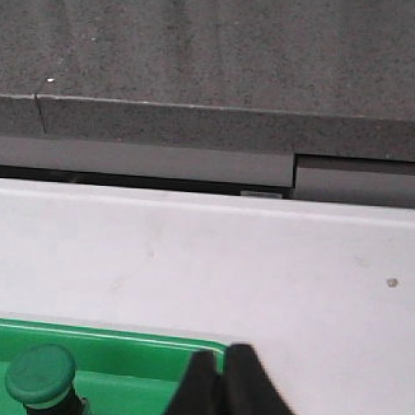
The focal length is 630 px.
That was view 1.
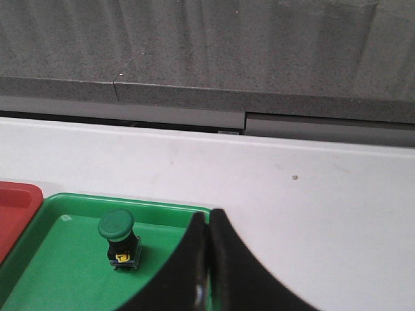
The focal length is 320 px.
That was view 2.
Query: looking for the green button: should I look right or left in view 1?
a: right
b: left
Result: b
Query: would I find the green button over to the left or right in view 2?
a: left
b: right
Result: a
